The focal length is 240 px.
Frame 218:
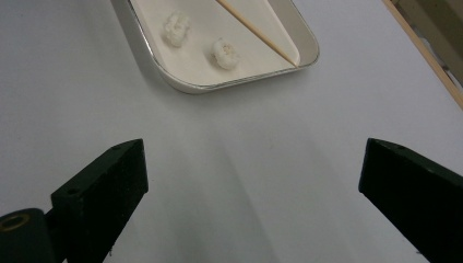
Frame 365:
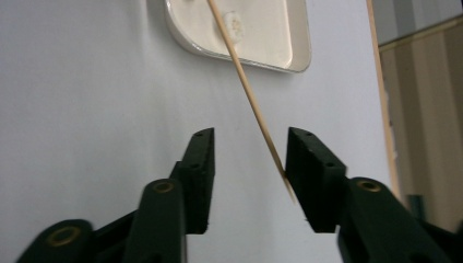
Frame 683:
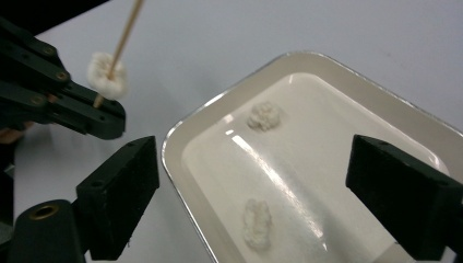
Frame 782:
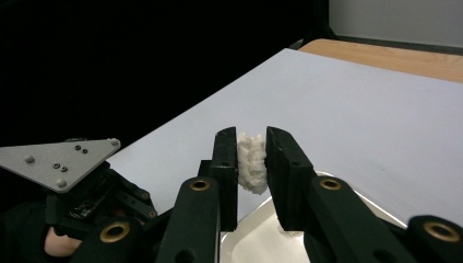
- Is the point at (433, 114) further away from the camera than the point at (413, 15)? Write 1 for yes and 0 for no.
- 0
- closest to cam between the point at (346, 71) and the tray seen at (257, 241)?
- The tray seen at (257, 241)
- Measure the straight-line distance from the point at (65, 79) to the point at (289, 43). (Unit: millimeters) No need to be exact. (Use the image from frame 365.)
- About 197 mm
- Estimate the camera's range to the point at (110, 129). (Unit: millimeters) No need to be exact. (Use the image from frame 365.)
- About 127 mm
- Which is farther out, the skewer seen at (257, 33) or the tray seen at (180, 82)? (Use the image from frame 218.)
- The skewer
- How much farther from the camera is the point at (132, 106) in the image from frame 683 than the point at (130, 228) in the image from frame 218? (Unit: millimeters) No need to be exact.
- 115 mm
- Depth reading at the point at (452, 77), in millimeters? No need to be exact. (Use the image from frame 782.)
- About 333 mm
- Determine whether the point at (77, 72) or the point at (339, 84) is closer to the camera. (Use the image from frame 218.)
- The point at (77, 72)
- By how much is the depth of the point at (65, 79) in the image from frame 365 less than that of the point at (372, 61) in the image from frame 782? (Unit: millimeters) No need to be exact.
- 321 mm
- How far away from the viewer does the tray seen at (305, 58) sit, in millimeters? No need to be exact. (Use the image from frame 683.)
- About 195 mm
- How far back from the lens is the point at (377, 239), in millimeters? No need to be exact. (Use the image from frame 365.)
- About 49 mm
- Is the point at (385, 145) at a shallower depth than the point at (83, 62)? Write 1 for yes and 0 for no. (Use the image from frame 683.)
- 1
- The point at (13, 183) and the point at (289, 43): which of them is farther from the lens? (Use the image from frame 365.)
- The point at (289, 43)
